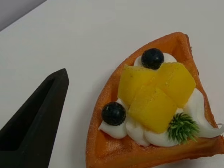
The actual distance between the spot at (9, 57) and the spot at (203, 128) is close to 7 inches.
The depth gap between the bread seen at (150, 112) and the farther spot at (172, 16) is 4 inches.
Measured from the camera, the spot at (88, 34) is 9 inches away.
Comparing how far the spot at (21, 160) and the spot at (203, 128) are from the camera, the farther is the spot at (203, 128).
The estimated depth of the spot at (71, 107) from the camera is 7 inches.
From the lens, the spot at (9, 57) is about 8 inches away.
